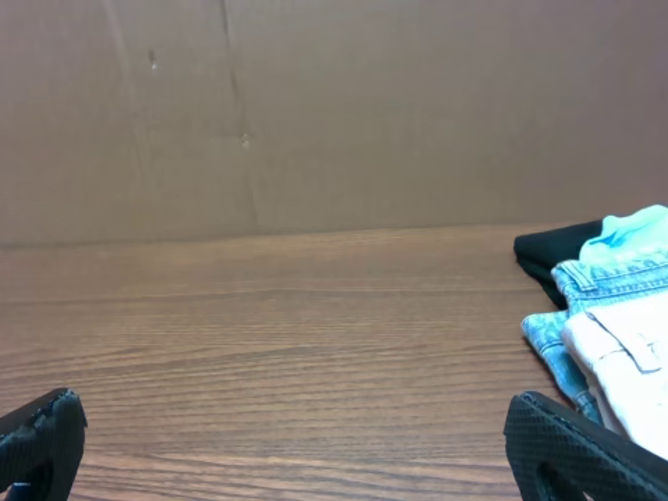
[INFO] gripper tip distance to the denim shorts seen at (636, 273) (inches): 15.3
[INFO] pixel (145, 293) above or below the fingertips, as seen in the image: above
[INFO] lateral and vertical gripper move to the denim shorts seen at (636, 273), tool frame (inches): right 10.9, then down 3.9
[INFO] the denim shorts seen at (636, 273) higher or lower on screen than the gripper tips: higher
